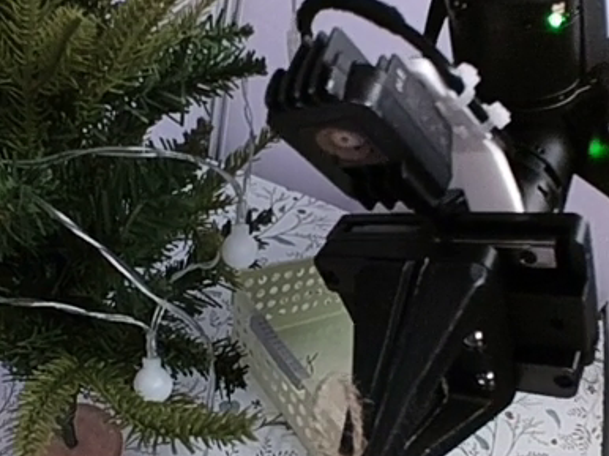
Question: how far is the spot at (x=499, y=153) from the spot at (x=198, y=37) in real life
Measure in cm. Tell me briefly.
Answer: ~15.0 cm

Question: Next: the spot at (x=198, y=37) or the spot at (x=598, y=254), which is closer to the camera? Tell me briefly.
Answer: Closer: the spot at (x=198, y=37)

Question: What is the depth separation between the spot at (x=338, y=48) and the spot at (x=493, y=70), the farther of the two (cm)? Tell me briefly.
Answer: Roughly 7.0 cm.

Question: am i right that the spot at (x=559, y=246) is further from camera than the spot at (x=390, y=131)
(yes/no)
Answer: Yes

